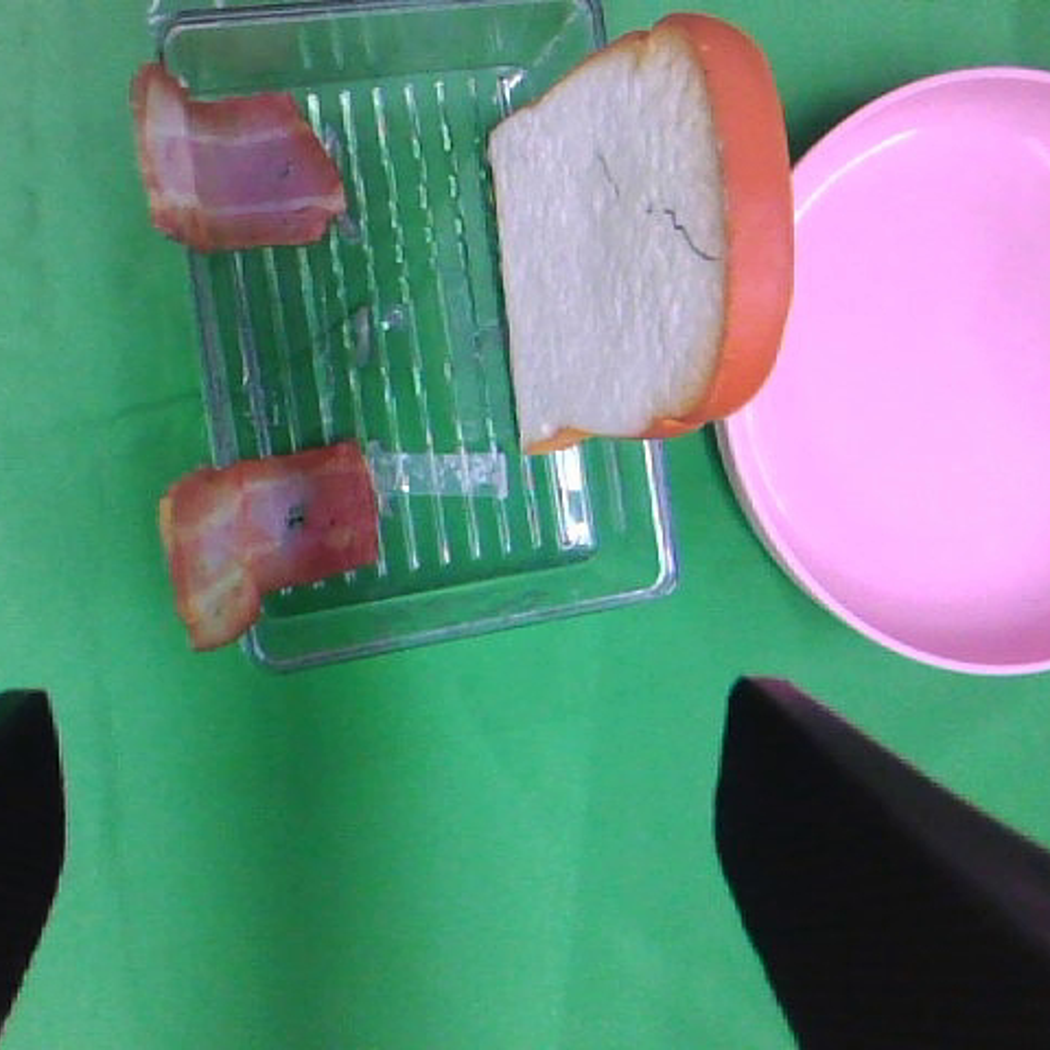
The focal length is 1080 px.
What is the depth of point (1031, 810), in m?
0.413
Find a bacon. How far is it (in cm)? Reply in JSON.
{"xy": [239, 169], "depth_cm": 34.8}
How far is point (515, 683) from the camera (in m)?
0.374
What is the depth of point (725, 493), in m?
0.387
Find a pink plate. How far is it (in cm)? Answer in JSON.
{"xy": [908, 460], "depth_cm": 39.5}
